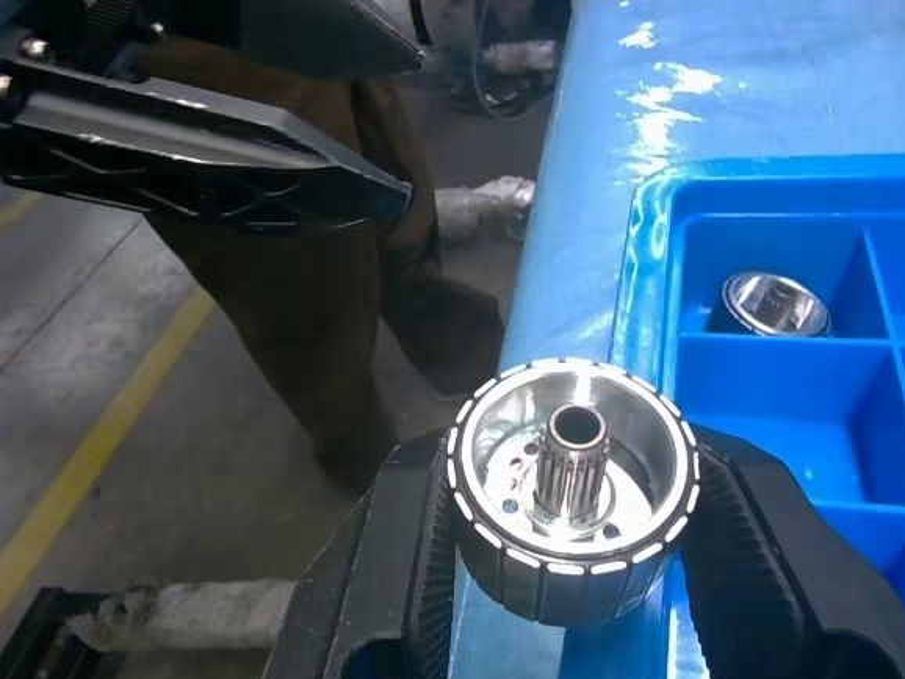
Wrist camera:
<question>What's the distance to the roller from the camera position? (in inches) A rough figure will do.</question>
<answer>I'd say 3 inches.</answer>
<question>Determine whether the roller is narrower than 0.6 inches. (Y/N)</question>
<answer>N</answer>
